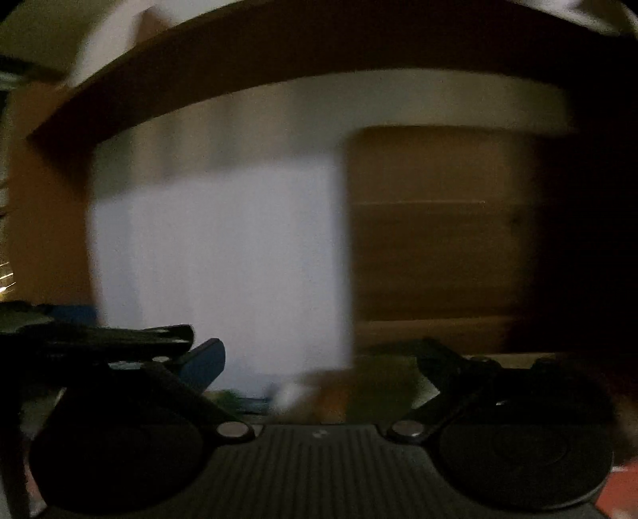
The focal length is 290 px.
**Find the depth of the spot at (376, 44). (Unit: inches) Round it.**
11 in

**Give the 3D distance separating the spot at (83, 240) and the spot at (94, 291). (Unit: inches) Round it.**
4 in

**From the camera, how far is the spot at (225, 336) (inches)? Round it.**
17 in

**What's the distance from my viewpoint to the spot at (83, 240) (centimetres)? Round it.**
44 cm

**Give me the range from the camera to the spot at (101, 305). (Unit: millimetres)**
481 mm

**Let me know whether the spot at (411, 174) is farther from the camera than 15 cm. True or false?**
true

